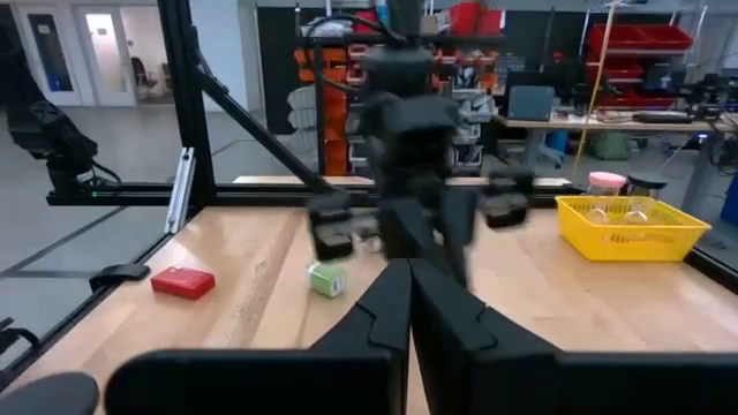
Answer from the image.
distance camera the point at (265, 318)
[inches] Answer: About 15.2in.
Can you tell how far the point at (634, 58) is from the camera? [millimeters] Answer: About 3695mm.
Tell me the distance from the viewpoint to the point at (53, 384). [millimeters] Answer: About 184mm.
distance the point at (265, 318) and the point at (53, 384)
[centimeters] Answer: About 20.8cm.
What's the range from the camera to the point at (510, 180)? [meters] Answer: About 0.294m.
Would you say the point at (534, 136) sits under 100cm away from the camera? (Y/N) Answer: N.
